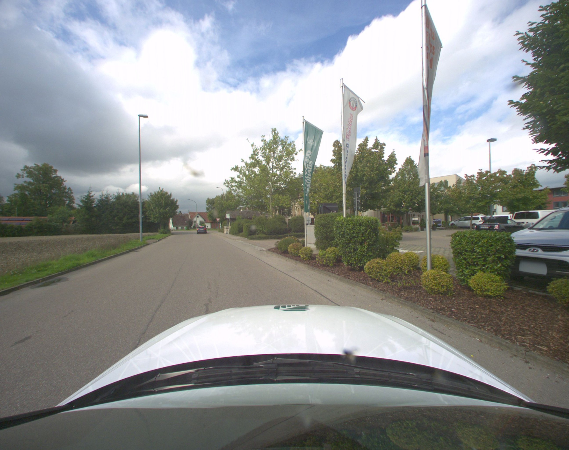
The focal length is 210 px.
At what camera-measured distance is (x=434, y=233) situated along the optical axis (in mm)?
22027

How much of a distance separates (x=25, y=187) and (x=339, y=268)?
325 feet

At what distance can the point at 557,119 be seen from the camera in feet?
6.18

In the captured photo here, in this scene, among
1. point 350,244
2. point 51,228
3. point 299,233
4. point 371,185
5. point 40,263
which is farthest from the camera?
point 51,228

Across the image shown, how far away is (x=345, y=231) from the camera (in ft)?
19.2

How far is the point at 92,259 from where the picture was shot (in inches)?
404

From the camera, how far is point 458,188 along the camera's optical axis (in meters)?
17.5

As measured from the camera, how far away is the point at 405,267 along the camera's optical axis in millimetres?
5531

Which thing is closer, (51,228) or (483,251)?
(483,251)

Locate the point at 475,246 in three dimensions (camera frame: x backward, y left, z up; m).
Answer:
(-4.04, -3.55, -0.43)

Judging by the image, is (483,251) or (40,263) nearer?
(483,251)

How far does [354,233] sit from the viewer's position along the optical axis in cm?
572

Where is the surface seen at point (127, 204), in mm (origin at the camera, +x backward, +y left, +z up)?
(-44390, 33570, 3897)

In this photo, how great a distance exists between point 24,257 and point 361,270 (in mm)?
12644

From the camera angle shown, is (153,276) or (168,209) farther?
(168,209)

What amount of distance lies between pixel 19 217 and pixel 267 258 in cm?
7011

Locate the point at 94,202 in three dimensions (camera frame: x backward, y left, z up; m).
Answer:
(-41.78, 38.16, 4.14)

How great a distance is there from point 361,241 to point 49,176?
331ft

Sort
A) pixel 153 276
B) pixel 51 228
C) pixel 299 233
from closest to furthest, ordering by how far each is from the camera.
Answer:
pixel 153 276, pixel 299 233, pixel 51 228

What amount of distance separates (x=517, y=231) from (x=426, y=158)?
271 centimetres

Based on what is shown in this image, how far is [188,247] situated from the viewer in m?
16.8

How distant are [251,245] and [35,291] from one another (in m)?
11.7

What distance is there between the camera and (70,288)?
5851 mm
